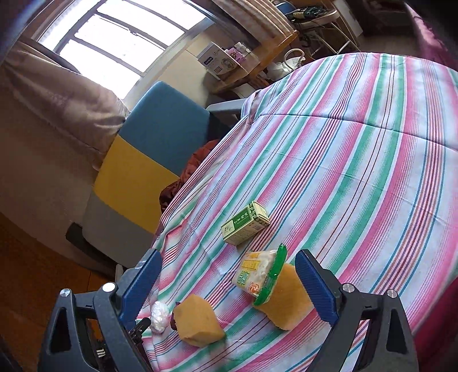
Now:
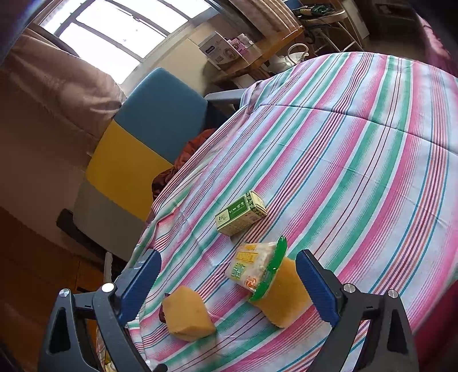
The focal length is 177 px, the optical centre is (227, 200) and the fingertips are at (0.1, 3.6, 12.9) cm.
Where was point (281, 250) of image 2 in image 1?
[281, 257]
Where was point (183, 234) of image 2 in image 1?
[191, 245]
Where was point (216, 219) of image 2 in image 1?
[222, 229]
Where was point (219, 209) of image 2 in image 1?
[225, 220]
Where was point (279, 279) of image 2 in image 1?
[280, 285]
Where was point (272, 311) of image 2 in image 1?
[276, 315]
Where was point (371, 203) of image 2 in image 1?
[368, 207]
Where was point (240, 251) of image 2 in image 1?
[245, 259]
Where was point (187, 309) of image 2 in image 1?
[197, 317]
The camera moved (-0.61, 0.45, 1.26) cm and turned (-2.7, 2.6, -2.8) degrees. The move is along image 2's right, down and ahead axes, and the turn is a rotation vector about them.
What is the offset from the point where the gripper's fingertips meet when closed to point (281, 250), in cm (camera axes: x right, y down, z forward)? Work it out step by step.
Match in image 1: (281, 257)
Lens distortion: small
Without the rotation = (281, 257) rotated by (2.7, -2.6, 2.8) degrees = (269, 250)
Disparity in x = 269 - 281 = -12 px
Pixels from centre = 269 - 227 = 42 px
Depth = (focal length * move right - pixels from centre * move ahead) / disparity = (177 * (-0.61) - 42 * 1.26) / (-12) = (-107.97 - 52.92) / (-12) = -160.89 / (-12) = 13.4 cm
Right of the camera: about 4.3 cm
Down from the camera: about 4.0 cm
Offset = (right, down, depth) - fingertips = (4.3, 4.0, 13.4) - (0.1, 3.6, 12.9) = (4.2, 0.4, 0.5) cm
Would the fingertips close on that exact spot? maybe
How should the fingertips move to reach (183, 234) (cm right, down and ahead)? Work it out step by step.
Match in image 1: (191, 245)
Lens distortion: small
Without the rotation = (191, 245) rotated by (2.7, -2.6, 2.8) degrees = (181, 235)
Disparity in x = 181 - 183 = -2 px, too small to triangulate
Estimated depth: about 35.5 cm
Right of the camera: about -9.3 cm
Down from the camera: about 7.0 cm
Offset = (right, down, depth) - fingertips = (-9.3, 7.0, 35.5) - (0.1, 3.6, 12.9) = (-9.4, 3.4, 22.6) cm
Would the fingertips close on that exact spot? no
